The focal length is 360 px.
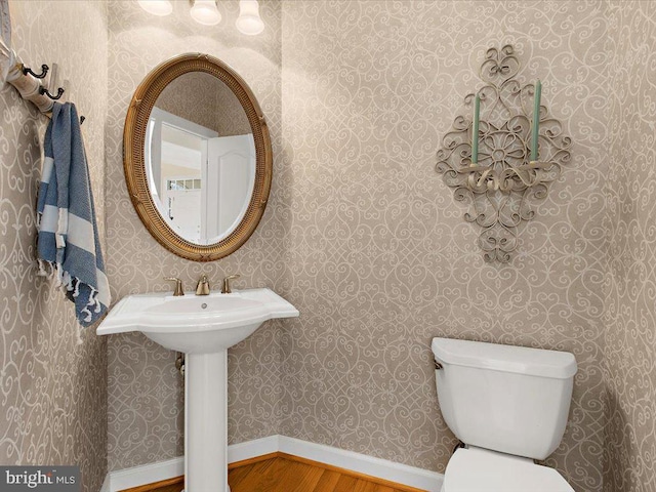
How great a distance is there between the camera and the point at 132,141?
5.29 ft

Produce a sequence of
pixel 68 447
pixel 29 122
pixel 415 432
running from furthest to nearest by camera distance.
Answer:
1. pixel 415 432
2. pixel 68 447
3. pixel 29 122

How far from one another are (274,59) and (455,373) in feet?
5.81

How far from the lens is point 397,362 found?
1.69 meters

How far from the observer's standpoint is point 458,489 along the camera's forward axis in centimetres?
102

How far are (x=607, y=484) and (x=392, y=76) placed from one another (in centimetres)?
186

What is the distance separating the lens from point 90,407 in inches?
54.8

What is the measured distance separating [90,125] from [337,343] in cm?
144

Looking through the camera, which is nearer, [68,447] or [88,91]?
[68,447]

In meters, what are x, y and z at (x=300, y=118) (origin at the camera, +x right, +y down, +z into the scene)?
(-0.14, -0.68, 1.89)

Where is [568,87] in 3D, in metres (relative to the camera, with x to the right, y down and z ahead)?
(0.94, -0.62, 1.39)

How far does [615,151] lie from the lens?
1.29 m

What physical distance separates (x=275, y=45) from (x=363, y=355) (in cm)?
169

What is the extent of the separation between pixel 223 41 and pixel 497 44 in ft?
4.23

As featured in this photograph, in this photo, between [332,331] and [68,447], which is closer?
[68,447]

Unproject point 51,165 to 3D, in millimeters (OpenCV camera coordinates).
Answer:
(-699, -204, 901)

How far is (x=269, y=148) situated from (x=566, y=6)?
1.40 metres

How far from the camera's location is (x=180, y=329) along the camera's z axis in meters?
1.19

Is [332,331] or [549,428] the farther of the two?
[332,331]

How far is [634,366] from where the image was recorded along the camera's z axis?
1134 millimetres

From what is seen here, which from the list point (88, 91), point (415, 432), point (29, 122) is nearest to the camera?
point (29, 122)

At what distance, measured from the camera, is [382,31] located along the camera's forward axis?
5.58 feet

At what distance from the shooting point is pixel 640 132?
1.13m
